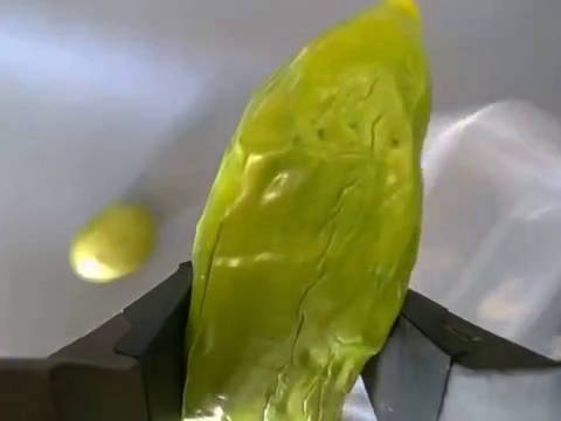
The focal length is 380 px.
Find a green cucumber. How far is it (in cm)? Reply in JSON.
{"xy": [310, 235], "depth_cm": 6.7}
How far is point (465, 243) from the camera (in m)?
0.299
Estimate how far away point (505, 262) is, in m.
0.306
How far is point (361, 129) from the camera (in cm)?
6.7
